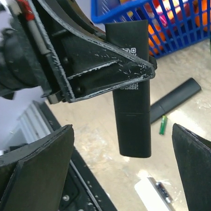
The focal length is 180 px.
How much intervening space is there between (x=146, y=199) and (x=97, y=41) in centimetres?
31.4

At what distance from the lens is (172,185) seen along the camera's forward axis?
0.349 m

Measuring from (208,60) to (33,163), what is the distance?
17.07 inches

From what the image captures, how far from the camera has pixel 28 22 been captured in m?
0.160

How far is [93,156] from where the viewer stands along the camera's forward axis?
47.6cm

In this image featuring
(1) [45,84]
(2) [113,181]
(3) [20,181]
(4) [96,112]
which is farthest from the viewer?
(4) [96,112]

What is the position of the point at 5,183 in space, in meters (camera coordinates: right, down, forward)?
(-0.035, 0.027, 0.067)

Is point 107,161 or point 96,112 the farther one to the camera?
point 96,112

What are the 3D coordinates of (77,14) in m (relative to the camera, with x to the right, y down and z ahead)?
(-0.027, -0.088, 0.181)

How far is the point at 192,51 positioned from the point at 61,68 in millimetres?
377

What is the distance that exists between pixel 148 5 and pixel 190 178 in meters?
0.327

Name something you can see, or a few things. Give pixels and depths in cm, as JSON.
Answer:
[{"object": "separate black strip", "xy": [176, 99], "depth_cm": 39.6}, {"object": "remote control", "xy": [132, 126], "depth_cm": 19.8}]

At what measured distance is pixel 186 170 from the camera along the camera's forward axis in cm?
10.8

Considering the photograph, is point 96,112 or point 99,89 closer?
point 99,89

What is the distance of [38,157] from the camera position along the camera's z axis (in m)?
0.091

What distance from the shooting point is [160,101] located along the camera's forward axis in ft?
1.359

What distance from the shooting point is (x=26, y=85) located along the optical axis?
0.673 feet

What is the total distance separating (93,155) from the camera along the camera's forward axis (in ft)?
1.568
